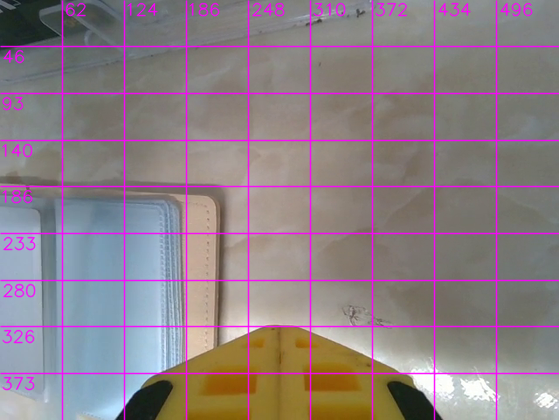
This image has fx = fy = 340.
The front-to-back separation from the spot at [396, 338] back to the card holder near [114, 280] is 1.1in.
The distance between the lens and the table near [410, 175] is 4.3in.
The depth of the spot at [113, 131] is 5.8in.
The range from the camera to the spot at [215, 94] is 5.1in.
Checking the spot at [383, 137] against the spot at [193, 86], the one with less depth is the spot at [383, 137].
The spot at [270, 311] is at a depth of 5.0in.
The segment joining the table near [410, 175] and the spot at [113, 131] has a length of 4.8in.
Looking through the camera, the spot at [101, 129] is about 5.8in away.
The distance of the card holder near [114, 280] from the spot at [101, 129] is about 2.6in.
